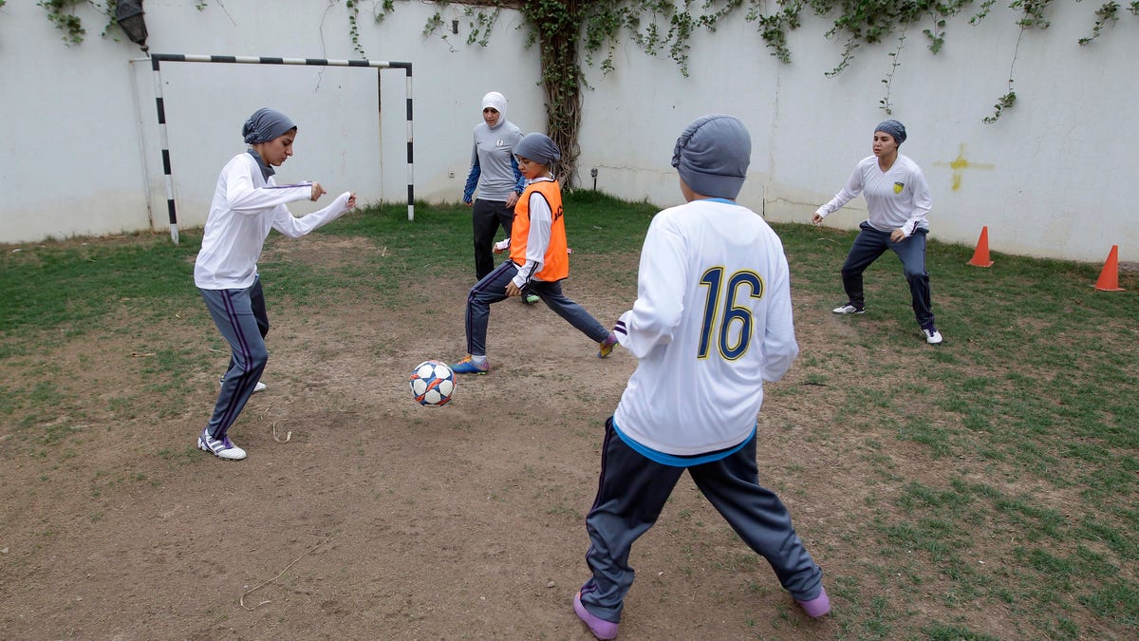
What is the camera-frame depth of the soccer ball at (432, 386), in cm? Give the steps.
Opposite edges: (409, 382), (455, 382)
Physical span across the view ≈ 29.2 cm
Apparent span = 455 - 409 = 46 px
Focal length ≈ 770 px
Depth = focal length × physical span / apparent span = 770 × 29.2 / 46 = 488.8 cm
